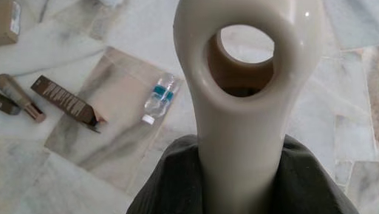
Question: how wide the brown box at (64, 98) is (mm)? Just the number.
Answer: 47

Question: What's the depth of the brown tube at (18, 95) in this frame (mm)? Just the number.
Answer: 760

